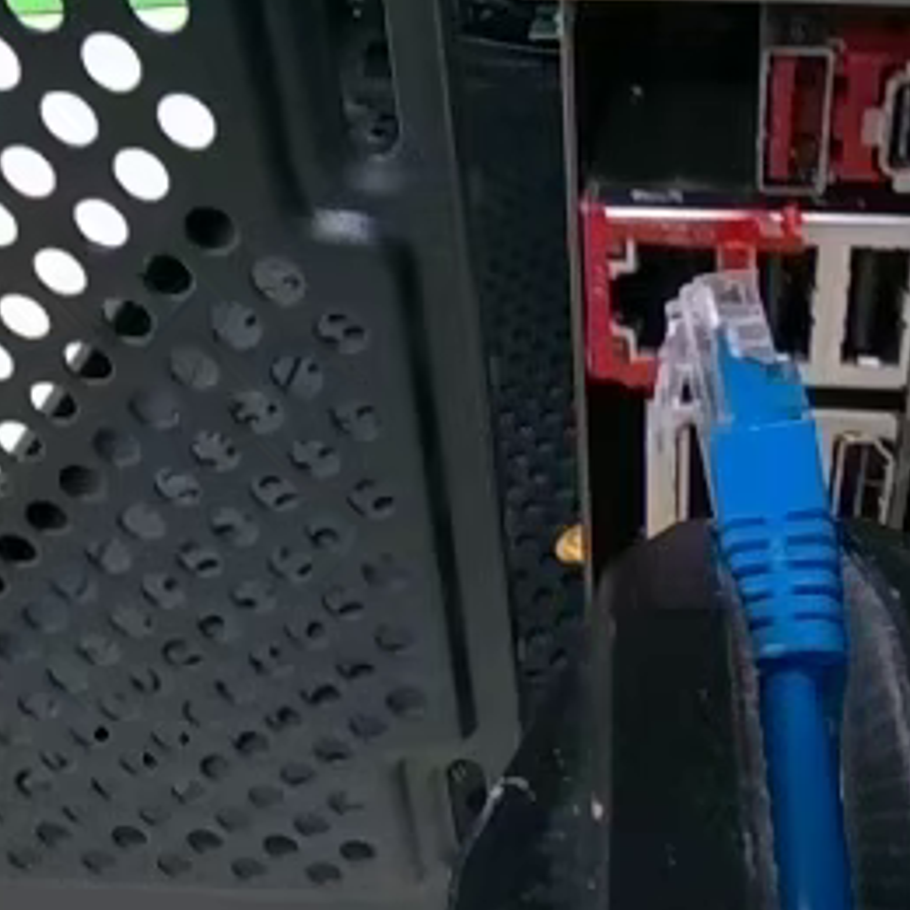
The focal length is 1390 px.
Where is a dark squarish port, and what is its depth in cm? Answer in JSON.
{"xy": [876, 267], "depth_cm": 12.4}
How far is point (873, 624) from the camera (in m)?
0.08
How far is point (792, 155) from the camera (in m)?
0.12
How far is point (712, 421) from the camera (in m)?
0.10
